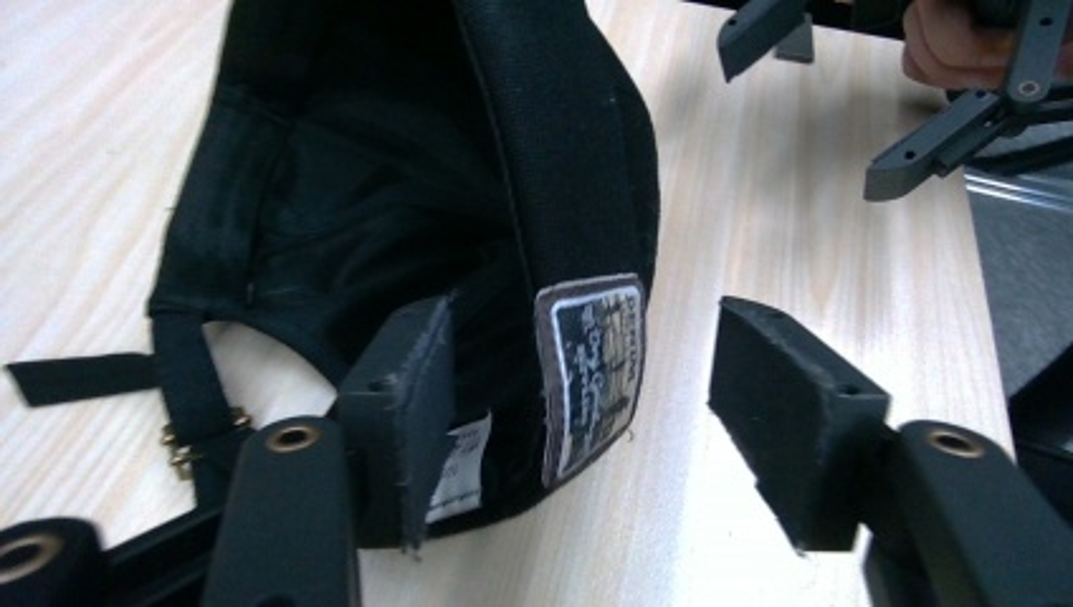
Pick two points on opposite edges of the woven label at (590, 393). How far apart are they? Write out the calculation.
True size ≈ 3.1 cm
Edge pixels: (590, 279), (590, 461)
Size in the image = 461 − 279 = 182 px
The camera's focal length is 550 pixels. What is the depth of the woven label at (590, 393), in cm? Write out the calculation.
Distance = focal length × true size / size in the image = 550 × 3.1 / 182 = 9.4 cm
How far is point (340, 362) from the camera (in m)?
0.191
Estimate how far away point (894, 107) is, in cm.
28.6
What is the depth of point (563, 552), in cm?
17.1
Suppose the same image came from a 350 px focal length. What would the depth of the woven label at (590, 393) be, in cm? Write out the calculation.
Distance = focal length × true size / size in the image = 350 × 3.1 / 182 = 6.0 cm
